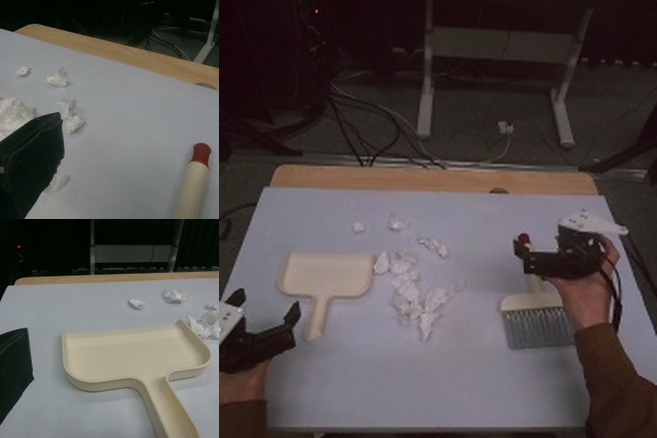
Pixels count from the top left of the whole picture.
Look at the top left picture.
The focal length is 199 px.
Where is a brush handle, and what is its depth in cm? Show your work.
Pixel: (194, 182)
Opposite edges: (183, 179), (206, 184)
Size in the image = sqrt((206 - 183)^2 + (184 - 179)^2) = 24 px
True size ≈ 2.3 cm
Distance = focal length * true size / size in the image = 199 * 2.3 / 24 = 19.1 cm
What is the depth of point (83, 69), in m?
0.39
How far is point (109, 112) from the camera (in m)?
0.31
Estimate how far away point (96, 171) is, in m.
0.24
